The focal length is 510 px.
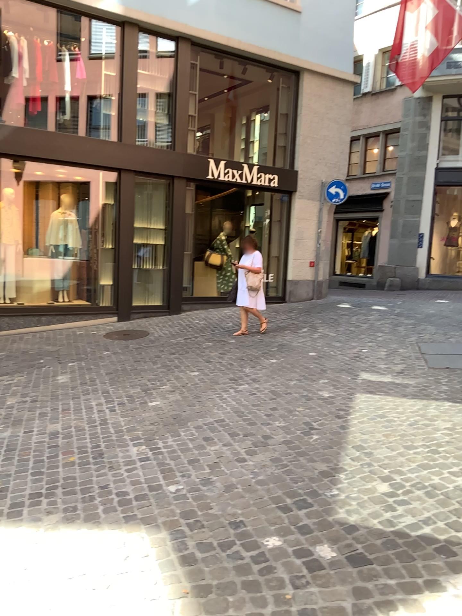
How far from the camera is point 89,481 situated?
3.23 m

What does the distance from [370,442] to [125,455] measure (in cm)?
174

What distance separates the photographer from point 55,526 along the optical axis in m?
2.72

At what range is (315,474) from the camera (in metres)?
3.19

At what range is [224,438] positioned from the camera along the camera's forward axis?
3.88 metres

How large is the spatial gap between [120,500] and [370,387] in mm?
2816

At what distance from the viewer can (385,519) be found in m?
2.64

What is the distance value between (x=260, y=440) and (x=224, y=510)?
1006mm

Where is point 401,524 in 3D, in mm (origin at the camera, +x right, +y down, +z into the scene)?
(861, 1108, 2592)

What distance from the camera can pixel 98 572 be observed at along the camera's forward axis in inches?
91.7

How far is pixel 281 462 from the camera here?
3.39 m

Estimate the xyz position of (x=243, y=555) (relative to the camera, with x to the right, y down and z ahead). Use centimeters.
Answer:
(5, 118, 241)

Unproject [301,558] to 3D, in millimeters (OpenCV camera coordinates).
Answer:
(319, 1169, 2371)

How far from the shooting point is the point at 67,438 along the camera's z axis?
3.99 meters

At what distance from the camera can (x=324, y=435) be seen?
3.81 metres
